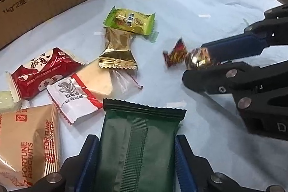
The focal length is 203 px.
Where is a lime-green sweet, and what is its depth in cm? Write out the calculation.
Pixel: (132, 19)
Edge pixels: (105, 17), (154, 26)
Size in the image = sqrt((154 - 105)^2 + (26 - 17)^2) = 50 px
Real size: about 4.5 cm
Depth = focal length * real size / size in the image = 203 * 4.5 / 50 = 18.3 cm
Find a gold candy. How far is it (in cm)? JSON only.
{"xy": [118, 49], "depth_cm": 15.1}
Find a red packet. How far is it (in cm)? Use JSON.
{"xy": [46, 72], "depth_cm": 13.9}
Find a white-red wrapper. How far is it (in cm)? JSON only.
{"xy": [79, 95], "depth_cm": 13.6}
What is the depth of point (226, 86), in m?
0.108
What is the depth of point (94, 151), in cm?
10.4
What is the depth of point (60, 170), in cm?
8.4
